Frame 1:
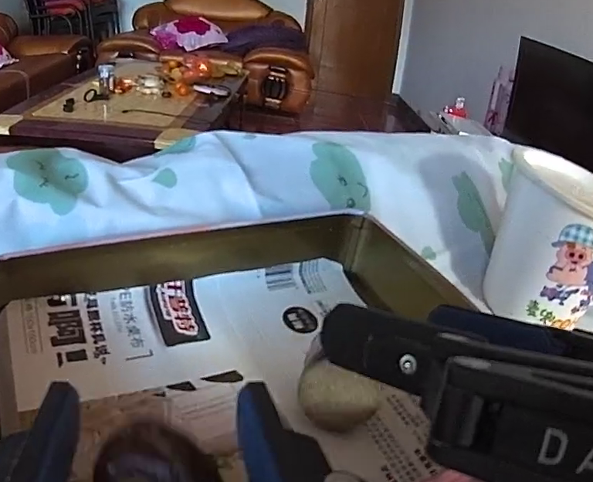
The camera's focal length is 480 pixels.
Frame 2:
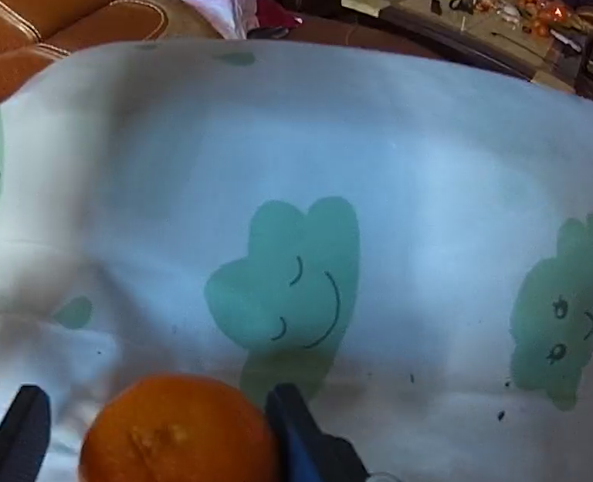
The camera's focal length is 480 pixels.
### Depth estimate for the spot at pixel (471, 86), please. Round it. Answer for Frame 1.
307 cm

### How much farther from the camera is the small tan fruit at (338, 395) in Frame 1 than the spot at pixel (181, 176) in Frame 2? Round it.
5 cm

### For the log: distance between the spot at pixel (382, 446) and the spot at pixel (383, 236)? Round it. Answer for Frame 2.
6 cm

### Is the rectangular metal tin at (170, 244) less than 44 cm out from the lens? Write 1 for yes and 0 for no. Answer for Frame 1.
1

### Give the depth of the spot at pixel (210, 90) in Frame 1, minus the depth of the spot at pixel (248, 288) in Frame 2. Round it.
177 cm

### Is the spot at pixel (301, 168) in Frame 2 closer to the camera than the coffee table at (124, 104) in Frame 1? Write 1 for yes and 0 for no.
1

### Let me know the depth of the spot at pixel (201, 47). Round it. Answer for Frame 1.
317 cm

